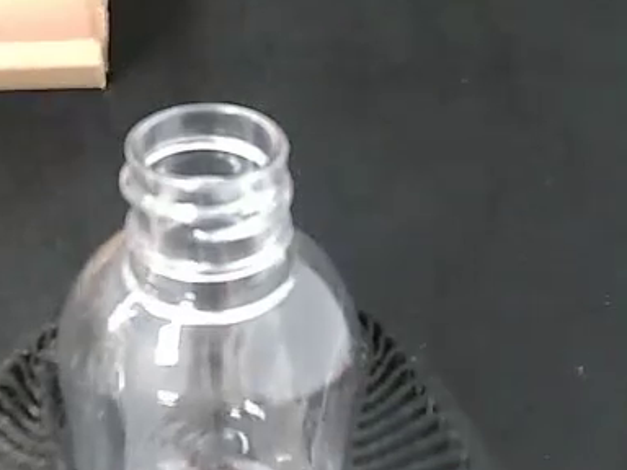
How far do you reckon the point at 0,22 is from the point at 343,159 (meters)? Approximately 0.119 m.
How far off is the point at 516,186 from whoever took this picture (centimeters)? Roughly 27.2 cm.
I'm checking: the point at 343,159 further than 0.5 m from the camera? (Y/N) N
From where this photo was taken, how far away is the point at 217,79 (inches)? Maybe 9.5 in.
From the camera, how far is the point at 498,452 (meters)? It's about 0.281 m away.
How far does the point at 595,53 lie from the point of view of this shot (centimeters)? 27.5 cm.
